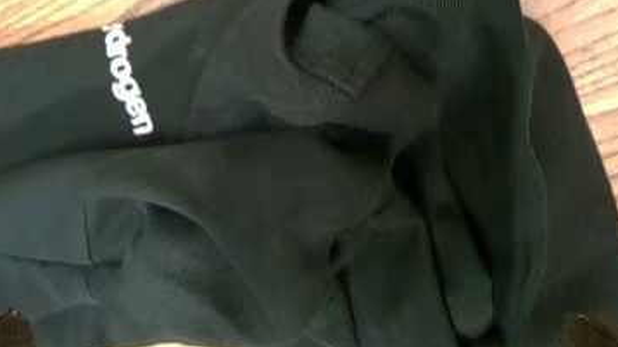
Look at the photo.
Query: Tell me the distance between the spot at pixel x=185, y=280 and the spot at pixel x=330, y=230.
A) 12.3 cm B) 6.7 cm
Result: B
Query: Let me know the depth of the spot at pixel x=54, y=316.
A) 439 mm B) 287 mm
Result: B
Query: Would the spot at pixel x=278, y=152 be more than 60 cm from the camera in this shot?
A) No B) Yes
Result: A
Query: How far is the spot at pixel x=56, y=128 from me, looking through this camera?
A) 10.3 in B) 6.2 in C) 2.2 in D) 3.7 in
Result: A
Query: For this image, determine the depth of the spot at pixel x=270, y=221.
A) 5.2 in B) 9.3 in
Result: B
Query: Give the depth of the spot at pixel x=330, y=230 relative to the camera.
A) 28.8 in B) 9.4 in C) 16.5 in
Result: B
